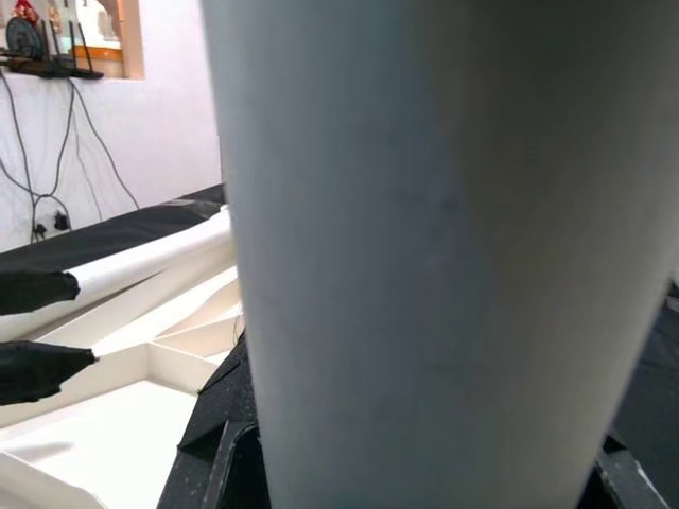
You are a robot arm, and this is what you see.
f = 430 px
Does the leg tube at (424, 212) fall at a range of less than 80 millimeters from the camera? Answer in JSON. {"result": true}
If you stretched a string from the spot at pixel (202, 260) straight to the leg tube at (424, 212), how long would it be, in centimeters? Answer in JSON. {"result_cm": 50.4}
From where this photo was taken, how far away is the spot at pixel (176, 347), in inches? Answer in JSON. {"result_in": 14.9}
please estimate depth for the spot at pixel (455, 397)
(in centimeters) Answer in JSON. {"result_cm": 5.0}
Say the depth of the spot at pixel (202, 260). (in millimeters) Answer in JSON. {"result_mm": 516}
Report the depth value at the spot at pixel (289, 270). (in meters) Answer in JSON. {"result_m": 0.049}
